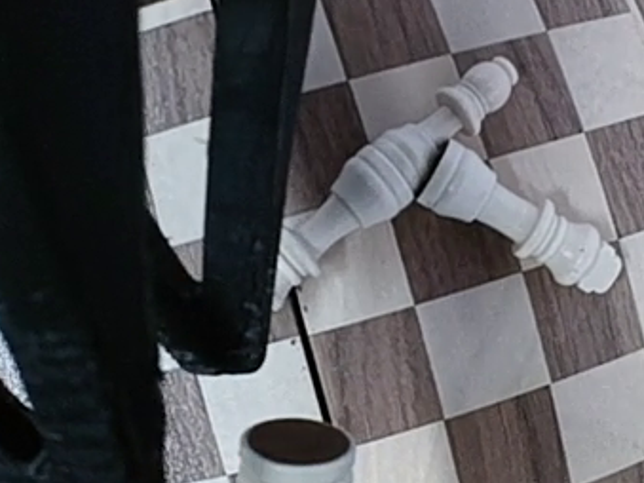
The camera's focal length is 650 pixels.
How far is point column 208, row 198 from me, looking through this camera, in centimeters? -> 8.9cm.
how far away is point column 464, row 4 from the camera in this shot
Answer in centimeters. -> 16.9cm.
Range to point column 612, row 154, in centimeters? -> 16.5cm.
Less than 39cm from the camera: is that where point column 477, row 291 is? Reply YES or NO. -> YES.
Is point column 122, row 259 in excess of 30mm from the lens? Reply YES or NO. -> YES.
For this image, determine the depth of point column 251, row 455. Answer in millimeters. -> 82mm.
